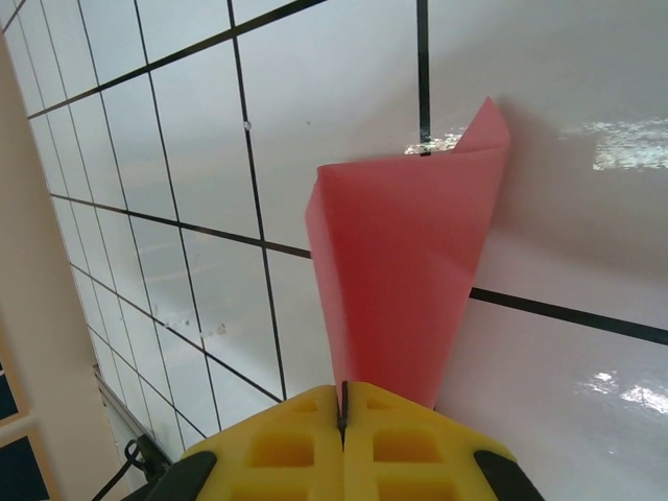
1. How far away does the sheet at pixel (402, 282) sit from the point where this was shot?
0.136 m.
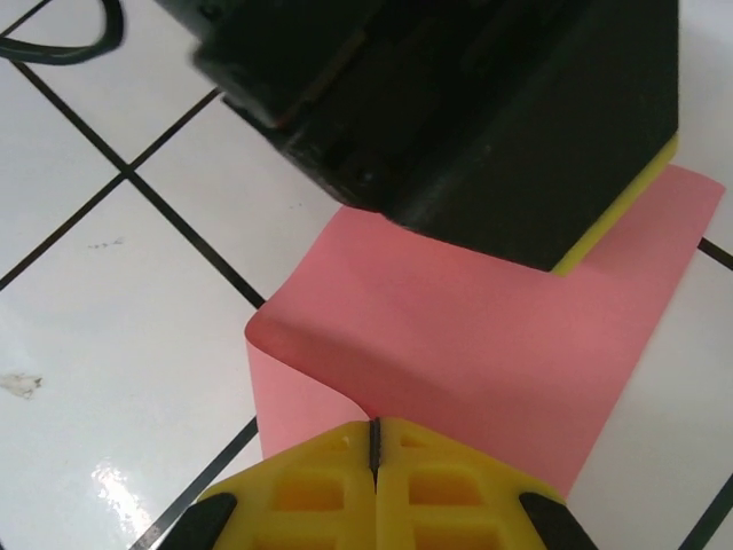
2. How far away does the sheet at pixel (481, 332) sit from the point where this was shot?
0.129 m.
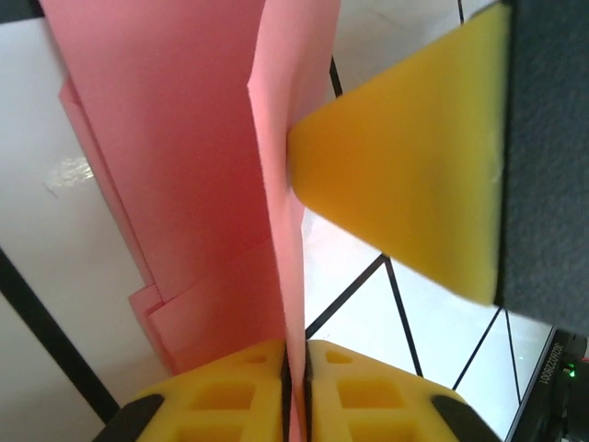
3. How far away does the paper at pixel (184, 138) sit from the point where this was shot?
0.085 m.
